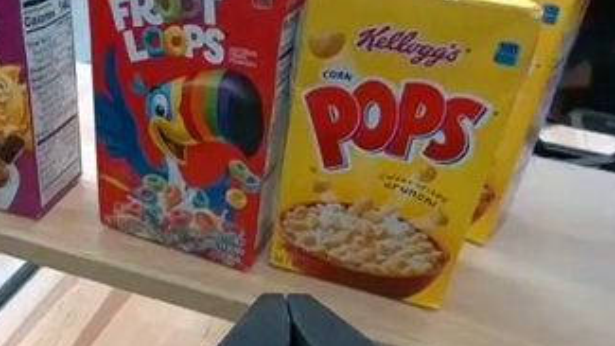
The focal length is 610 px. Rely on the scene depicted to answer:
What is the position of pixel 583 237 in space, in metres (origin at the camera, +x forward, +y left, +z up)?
(0.320, -0.136, -0.033)

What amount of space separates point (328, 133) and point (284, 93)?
21 mm

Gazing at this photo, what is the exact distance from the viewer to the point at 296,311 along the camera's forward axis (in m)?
0.095

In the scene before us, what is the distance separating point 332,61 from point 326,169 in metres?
0.041

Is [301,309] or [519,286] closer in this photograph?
[301,309]

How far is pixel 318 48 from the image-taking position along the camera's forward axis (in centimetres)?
21.4

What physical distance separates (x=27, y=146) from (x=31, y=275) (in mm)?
235

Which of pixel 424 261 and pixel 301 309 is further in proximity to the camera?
pixel 424 261

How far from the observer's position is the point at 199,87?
221 mm

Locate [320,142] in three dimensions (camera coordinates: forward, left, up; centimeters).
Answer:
(22.9, -0.4, 1.1)

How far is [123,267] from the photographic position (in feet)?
0.802

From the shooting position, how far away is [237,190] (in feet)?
0.773

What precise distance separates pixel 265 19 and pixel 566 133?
0.683m

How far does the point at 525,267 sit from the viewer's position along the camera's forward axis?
28.9 cm

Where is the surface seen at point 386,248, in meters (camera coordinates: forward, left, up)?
(0.242, -0.030, -0.030)

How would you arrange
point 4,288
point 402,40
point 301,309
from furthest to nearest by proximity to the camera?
1. point 4,288
2. point 402,40
3. point 301,309

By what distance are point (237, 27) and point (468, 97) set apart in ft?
0.262

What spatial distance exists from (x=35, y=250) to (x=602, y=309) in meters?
0.243

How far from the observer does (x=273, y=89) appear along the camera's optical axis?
0.709 feet

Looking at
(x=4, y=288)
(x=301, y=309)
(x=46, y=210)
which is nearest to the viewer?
(x=301, y=309)

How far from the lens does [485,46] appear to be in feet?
0.666

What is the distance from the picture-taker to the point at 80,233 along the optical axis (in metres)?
0.258

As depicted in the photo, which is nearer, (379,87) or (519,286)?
(379,87)
